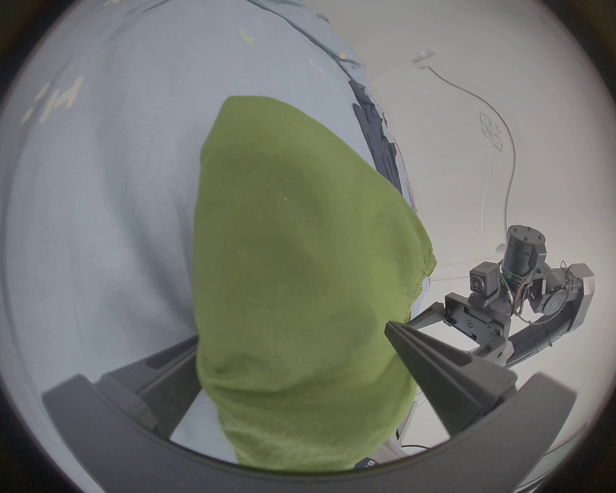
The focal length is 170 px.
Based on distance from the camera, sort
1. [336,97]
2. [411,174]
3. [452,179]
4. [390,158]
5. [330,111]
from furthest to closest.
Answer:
[411,174] → [452,179] → [390,158] → [336,97] → [330,111]

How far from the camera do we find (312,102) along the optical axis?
19.4 centimetres

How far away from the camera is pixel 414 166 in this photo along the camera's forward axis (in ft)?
2.42

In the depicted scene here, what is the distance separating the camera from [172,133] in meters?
0.07

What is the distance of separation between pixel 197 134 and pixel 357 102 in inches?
22.68

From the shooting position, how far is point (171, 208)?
67mm

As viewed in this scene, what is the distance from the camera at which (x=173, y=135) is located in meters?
0.07

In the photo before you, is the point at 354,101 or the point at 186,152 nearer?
the point at 186,152

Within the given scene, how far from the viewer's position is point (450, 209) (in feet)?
2.10

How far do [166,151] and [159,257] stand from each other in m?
0.06

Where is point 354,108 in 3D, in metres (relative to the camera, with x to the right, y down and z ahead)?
(0.123, -0.366, 0.350)

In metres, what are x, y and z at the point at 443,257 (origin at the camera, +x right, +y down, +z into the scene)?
(0.676, 0.056, 0.680)

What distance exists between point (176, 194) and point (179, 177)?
0.035ft

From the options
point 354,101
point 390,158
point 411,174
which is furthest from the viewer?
point 411,174

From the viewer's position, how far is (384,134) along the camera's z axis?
649 mm

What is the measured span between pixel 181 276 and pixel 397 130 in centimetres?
115.4

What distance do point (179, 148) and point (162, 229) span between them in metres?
0.05

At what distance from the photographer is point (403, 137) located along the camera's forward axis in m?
0.76

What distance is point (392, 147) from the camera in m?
0.58

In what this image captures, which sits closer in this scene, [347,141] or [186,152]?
[186,152]

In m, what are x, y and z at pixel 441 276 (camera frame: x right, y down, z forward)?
(0.673, 0.149, 0.690)

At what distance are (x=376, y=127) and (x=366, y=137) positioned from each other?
0.15 meters

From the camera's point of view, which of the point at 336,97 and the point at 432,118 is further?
the point at 432,118
